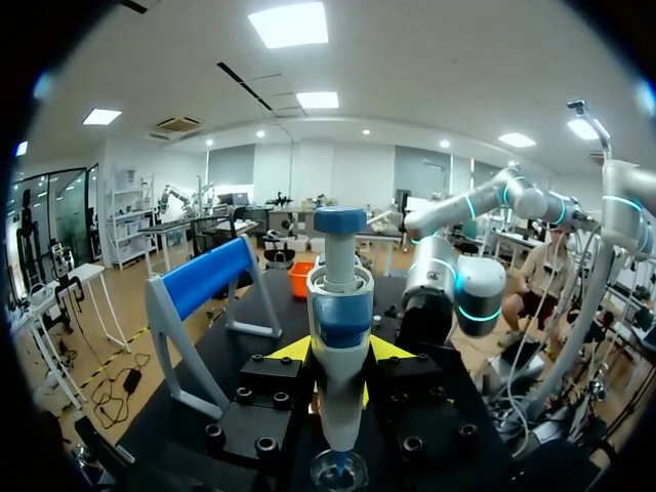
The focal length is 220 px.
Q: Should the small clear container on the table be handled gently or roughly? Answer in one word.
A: Gently
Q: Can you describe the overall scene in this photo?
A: A gripper in the foreground holds a white and blue handheld tool above a small clear container on a dark table. Around it is a bright lab or workshop with robot arms, white shelving and cluttered workbenches. A person is sitting on the right side of the room.
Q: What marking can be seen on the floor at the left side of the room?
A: There is a yellow and black striped line on the floor.
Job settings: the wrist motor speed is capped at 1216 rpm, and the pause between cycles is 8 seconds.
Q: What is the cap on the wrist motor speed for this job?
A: 1216 rpm
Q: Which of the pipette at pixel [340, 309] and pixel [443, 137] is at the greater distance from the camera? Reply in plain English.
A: Of the pipette at pixel [340, 309] and pixel [443, 137], the more remote from the camera is pixel [443, 137].
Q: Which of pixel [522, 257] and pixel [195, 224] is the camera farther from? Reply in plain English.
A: In this photo, of pixel [522, 257] and pixel [195, 224], the more distant one is pixel [522, 257].
